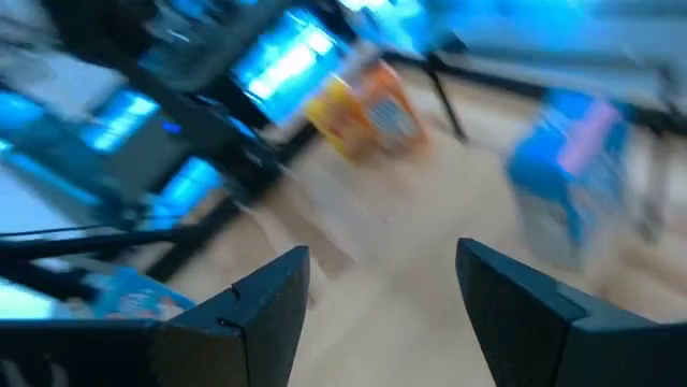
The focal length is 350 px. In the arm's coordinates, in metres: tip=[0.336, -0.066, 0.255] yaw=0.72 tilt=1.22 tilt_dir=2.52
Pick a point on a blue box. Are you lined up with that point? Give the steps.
Blue box: at (575, 184)
Going straight down, the gripper lands: below the picture
Offset right in the picture ≈ 0.079 m
Offset up in the picture ≈ 0.088 m
Picture right, in the arm's axes = (cos(yaw), sin(yaw)) = (cos(0.72), sin(0.72)) = (0.752, 0.659)
Picture up, in the arm's axes = (-sin(yaw), cos(yaw)) = (-0.659, 0.752)
Move = offset right * picture right + offset up * picture up = 0.079 * (0.752, 0.659) + 0.088 * (-0.659, 0.752) = (0.001, 0.118) m
Goal = tip + move = (0.336, -0.066) + (0.001, 0.118) = (0.337, 0.052) m
Distance to move = sqrt(0.001^2 + 0.118^2) = 0.118 m
Lined up (within 0.02 m)? 0.118 >= 0.02, so no
